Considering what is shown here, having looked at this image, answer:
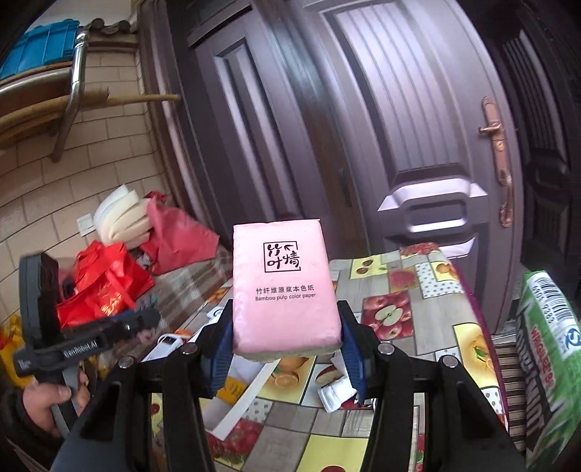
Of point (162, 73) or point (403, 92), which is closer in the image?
point (403, 92)

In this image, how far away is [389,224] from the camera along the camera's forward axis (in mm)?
913

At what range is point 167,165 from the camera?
1006mm

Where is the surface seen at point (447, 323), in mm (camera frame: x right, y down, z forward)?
(322, 174, 355)

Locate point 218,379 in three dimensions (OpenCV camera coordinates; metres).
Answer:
(-0.027, 0.054, 0.069)

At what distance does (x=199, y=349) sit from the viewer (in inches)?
2.85

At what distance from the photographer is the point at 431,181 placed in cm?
77.0

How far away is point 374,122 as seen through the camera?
0.79m

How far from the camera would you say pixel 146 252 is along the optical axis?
2.731ft

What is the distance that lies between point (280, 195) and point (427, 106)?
785 mm

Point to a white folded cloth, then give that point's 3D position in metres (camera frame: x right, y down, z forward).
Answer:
(336,394), at (0.075, 0.253, 0.292)

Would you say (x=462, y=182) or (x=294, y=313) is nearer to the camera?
(x=294, y=313)

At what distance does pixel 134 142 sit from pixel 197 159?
466 mm

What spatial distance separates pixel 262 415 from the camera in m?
0.31

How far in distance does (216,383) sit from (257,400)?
38.4 centimetres

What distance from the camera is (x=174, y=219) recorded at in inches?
33.16

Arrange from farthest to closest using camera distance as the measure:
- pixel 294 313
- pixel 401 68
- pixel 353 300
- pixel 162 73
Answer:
pixel 162 73
pixel 401 68
pixel 353 300
pixel 294 313

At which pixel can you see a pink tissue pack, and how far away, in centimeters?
(285, 288), 9.7 centimeters

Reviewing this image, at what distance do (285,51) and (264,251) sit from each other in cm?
94.2
